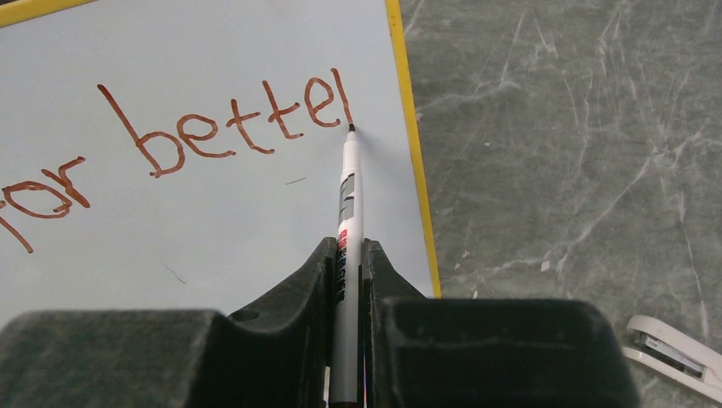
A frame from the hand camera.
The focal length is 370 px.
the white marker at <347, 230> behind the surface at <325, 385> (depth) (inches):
1.7
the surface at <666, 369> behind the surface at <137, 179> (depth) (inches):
5.3
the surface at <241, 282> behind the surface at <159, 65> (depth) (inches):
3.2
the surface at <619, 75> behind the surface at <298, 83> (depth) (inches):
9.3
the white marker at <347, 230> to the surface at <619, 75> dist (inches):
16.4
